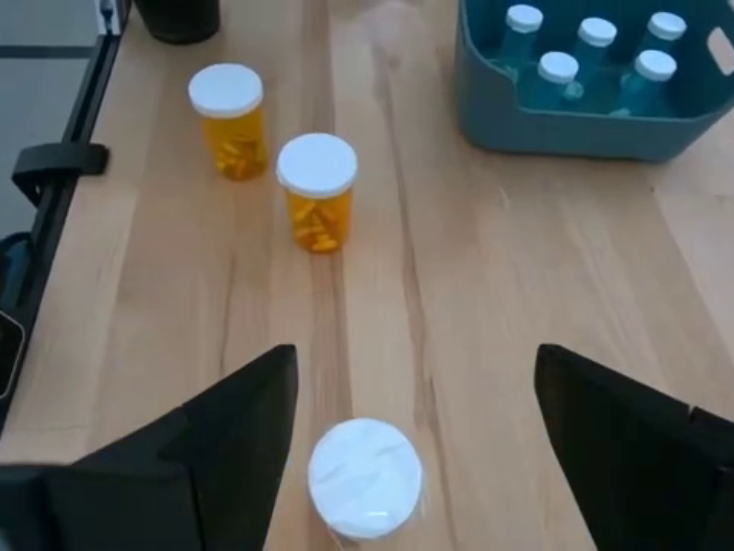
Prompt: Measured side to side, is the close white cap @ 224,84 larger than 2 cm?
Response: yes

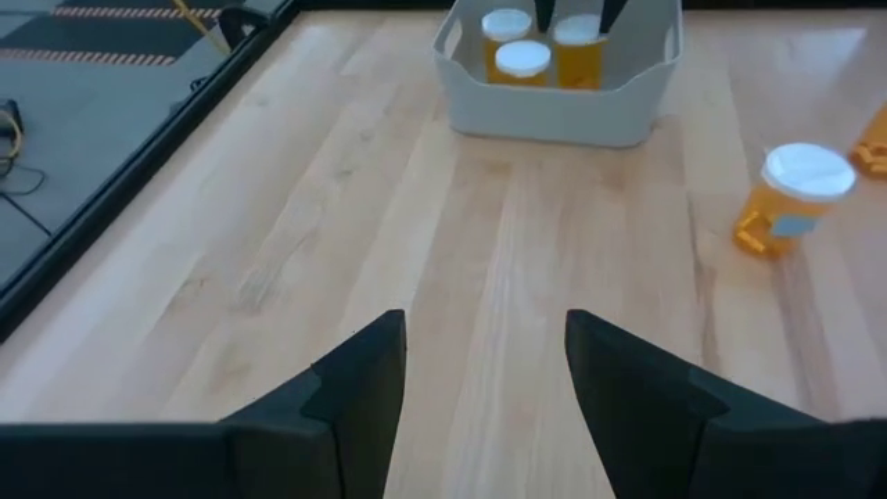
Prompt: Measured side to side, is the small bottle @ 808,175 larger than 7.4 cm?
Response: no

